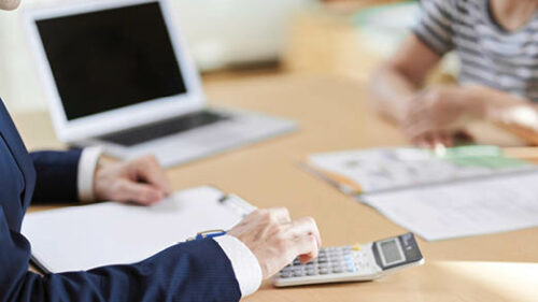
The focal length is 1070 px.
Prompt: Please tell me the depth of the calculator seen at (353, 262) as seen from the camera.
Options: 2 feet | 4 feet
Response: 4 feet

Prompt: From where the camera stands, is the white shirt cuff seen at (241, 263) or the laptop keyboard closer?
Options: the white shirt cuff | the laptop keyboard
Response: the white shirt cuff

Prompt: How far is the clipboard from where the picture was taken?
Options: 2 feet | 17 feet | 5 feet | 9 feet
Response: 5 feet

